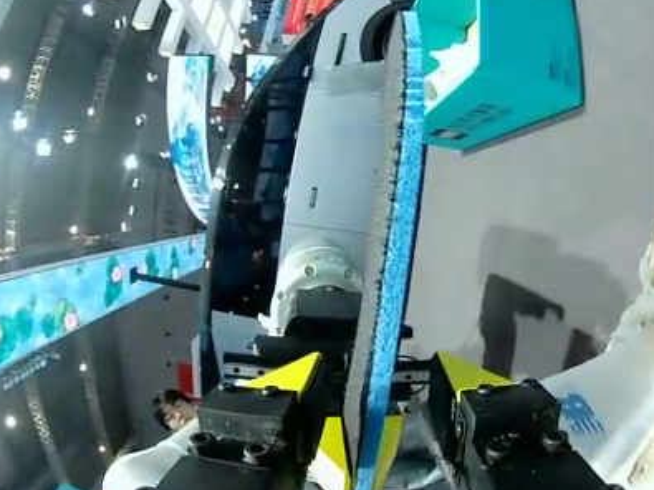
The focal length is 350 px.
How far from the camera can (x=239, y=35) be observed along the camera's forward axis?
21.091 feet

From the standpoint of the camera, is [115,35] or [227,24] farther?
[227,24]

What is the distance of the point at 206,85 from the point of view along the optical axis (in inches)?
241.51

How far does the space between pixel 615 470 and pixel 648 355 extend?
0.196ft

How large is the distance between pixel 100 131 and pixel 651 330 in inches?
269.40

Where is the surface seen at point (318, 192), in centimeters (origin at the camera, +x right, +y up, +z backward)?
(-6.3, 37.7, -253.4)

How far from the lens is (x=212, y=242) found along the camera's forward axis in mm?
2666

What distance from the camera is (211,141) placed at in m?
6.30

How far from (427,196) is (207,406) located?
84.9 cm

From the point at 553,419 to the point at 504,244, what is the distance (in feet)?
1.47

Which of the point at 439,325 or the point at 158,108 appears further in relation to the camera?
the point at 158,108

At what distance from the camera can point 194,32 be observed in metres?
6.28

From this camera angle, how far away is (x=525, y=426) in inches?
2.62

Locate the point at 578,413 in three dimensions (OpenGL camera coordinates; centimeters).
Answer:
(10.4, -7.5, -11.0)

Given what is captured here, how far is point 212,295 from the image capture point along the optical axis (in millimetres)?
2718

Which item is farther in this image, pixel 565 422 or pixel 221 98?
pixel 221 98

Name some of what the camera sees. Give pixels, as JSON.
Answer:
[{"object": "insole", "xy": [396, 229]}]

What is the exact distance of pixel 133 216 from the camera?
643.4cm
